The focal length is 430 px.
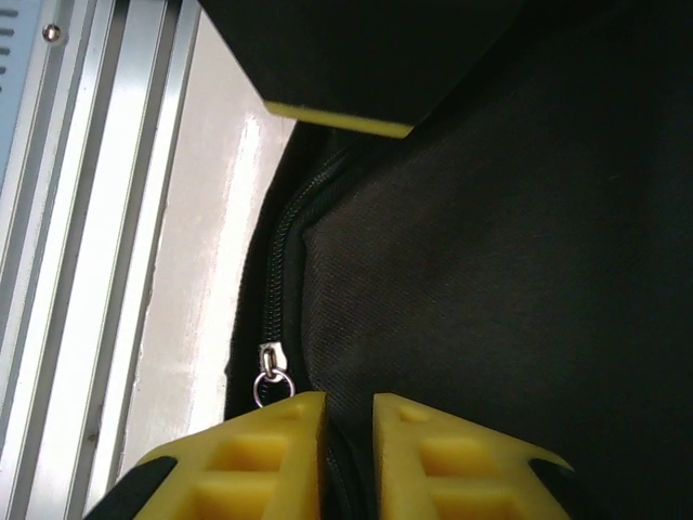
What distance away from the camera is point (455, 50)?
0.075m

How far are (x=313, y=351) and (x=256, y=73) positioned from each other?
76 mm

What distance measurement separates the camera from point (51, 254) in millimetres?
221

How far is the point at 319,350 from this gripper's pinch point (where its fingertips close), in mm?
32

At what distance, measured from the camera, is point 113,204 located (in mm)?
221

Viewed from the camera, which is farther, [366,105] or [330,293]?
[330,293]

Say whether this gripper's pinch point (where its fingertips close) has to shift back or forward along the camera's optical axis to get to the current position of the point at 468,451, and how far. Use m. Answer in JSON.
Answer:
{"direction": "back", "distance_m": 0.023}

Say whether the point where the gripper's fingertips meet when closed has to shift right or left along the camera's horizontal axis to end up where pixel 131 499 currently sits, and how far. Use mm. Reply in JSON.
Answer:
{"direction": "left", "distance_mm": 29}

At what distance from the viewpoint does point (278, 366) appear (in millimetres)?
121

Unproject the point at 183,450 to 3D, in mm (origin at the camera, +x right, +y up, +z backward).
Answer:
(-25, -30, -66)

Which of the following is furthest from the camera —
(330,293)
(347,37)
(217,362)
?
(217,362)

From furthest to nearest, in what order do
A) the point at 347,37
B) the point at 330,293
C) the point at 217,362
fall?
1. the point at 217,362
2. the point at 330,293
3. the point at 347,37

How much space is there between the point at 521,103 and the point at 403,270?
66 mm

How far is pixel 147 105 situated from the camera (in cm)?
22.4

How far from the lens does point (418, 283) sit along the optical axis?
4.99 inches

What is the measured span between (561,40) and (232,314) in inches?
6.93

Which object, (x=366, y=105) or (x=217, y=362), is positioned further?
(x=217, y=362)

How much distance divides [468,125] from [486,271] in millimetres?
46

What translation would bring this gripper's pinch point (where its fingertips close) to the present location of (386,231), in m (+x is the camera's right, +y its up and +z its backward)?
(0.011, 0.042, -0.034)

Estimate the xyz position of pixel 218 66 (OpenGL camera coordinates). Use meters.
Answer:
(-0.066, 0.102, -0.223)

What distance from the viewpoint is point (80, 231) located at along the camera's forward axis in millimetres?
221

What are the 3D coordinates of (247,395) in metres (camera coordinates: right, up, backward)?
(-0.027, -0.040, -0.122)

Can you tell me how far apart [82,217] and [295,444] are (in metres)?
0.207

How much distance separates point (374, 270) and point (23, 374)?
20.4cm

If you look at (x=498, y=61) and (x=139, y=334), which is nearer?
(x=498, y=61)

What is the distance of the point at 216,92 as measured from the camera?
0.222 meters

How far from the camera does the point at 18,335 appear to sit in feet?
0.716
